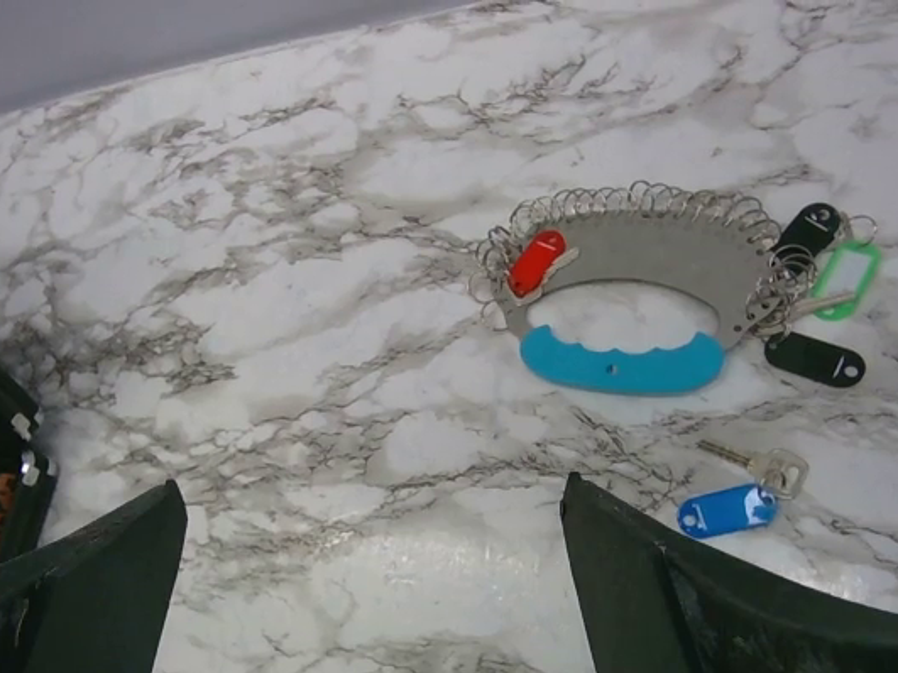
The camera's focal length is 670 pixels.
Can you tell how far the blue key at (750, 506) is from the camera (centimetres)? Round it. Approx. 34 centimetres
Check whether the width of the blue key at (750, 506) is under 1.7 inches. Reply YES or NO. YES
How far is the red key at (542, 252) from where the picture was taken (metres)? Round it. Approx. 0.43 metres
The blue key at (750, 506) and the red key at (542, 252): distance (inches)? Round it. Approx. 8 inches
